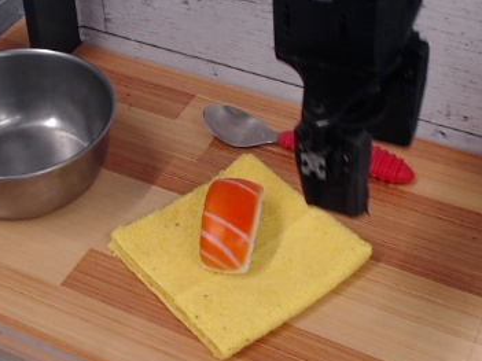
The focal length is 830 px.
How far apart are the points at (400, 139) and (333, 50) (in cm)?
8.2
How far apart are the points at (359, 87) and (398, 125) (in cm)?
7.6
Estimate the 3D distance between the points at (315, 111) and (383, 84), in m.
0.06
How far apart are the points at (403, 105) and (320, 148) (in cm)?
7.9
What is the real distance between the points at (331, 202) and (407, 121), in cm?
6.0
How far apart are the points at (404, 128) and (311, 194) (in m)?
0.06
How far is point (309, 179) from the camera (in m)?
0.36
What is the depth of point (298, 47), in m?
0.34
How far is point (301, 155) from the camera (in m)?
0.34
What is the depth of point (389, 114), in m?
0.39
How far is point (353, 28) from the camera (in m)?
0.32
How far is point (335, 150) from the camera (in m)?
0.33
